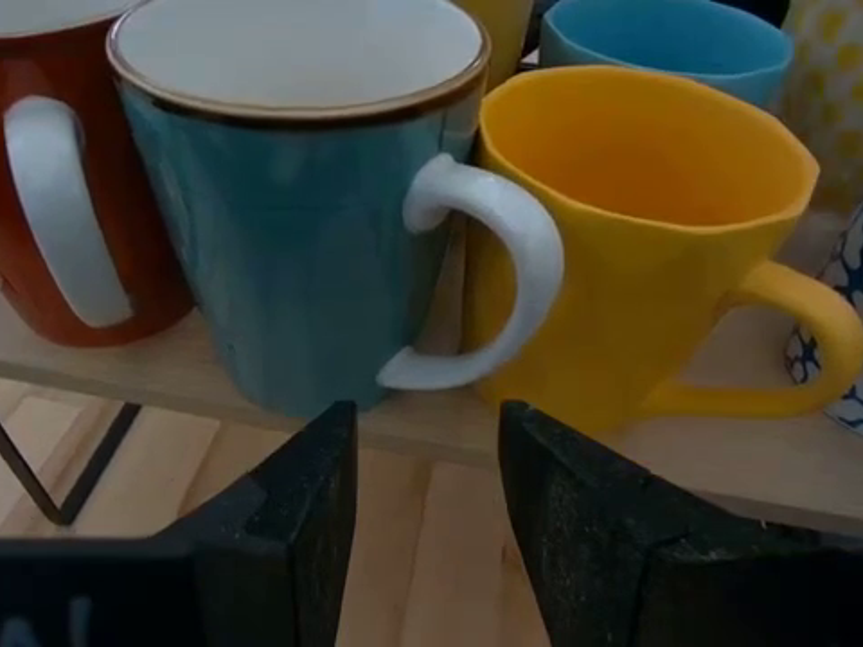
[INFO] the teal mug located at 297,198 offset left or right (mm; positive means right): -29
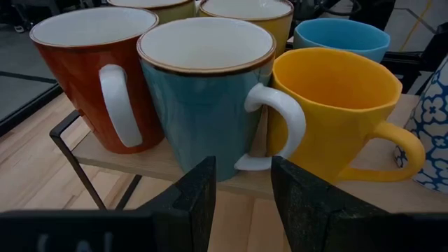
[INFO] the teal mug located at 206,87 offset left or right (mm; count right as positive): -21
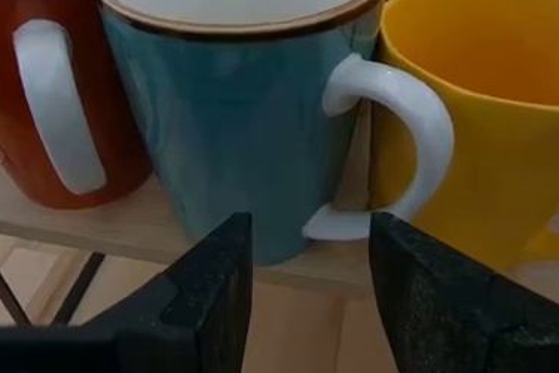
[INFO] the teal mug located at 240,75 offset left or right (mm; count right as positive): -19
